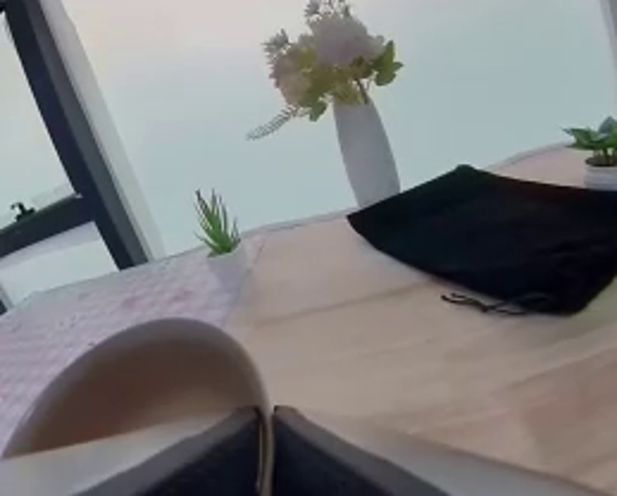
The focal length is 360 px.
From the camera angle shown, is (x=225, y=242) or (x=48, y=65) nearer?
(x=225, y=242)

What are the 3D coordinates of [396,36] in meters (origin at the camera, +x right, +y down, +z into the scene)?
(0.241, -0.549, 0.853)

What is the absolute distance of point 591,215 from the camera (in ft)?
1.13

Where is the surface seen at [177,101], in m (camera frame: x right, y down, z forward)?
(-0.386, -0.439, 0.975)

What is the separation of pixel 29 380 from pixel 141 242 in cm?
79.1

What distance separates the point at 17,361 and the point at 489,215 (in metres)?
0.75

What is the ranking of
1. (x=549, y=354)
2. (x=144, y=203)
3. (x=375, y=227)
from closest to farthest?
(x=549, y=354), (x=375, y=227), (x=144, y=203)

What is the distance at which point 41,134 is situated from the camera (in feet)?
3.37

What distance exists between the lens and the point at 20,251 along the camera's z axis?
1.22 m

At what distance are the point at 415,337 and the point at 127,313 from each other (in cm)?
44.3

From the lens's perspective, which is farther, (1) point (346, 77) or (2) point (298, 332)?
(1) point (346, 77)

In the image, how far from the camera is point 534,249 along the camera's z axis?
0.33 m

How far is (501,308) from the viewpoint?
0.29 m

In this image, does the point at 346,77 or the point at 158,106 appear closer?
the point at 346,77

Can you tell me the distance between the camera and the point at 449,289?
34.4 cm

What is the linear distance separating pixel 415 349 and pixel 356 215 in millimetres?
269

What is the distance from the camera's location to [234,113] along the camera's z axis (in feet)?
3.21

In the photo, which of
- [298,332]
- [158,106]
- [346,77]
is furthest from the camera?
[158,106]

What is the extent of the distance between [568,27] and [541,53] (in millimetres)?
114

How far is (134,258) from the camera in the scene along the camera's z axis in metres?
1.11

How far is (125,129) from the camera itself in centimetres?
102.8

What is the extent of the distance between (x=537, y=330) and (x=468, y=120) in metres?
0.83

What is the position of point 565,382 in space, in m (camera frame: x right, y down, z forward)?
(0.172, 0.090, 0.209)
